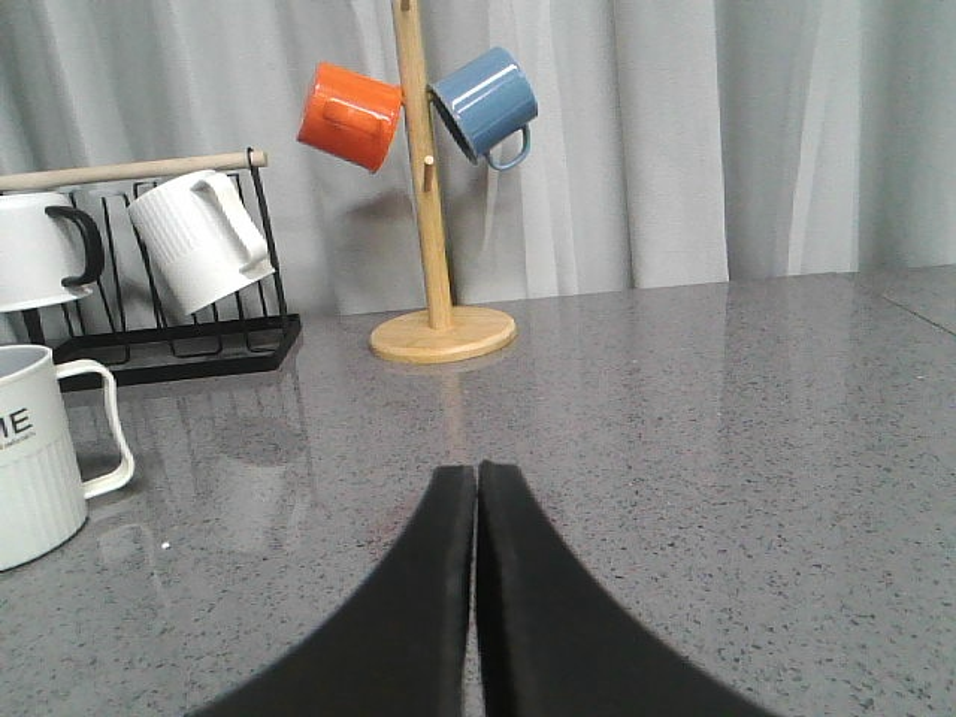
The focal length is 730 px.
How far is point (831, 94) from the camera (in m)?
0.682
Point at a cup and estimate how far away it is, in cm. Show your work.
Pixel: (350, 115)
Opposite edges: (306, 102), (394, 132)
Apparent size = sqrt((394 - 306)^2 + (132 - 102)^2) = 93 px
Physical size: about 7.2 cm
Depth = focal length * physical size / apparent size = 730 * 7.2 / 93 = 56.5 cm
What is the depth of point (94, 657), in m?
0.299
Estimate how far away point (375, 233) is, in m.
0.772
